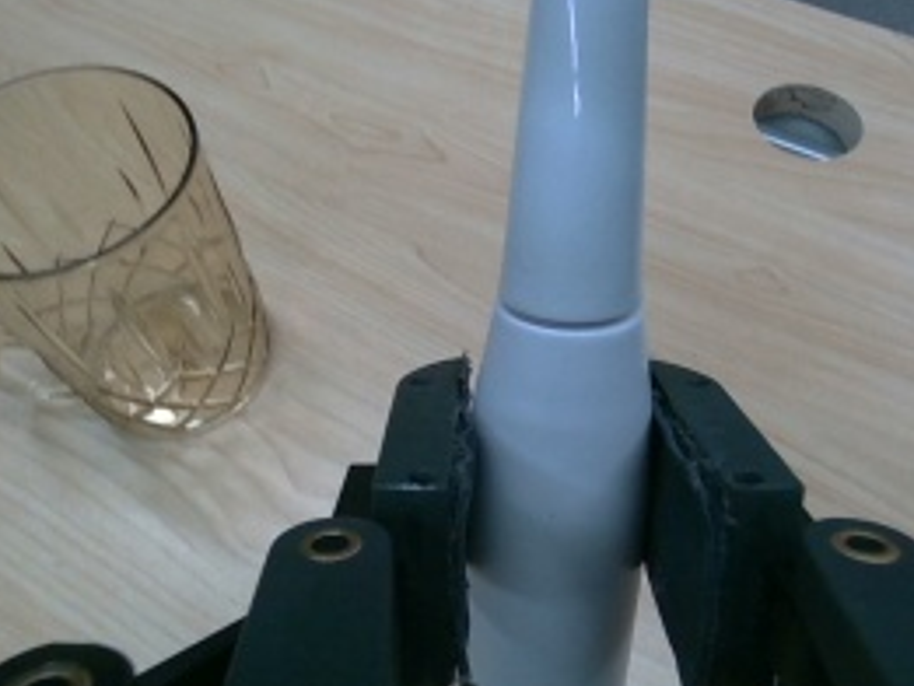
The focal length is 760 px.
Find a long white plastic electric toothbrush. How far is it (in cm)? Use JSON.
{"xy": [562, 407], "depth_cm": 8.4}
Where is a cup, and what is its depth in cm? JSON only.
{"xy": [50, 243], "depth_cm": 24.8}
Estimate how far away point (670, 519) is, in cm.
8.7
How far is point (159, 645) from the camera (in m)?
0.236
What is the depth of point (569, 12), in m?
0.076
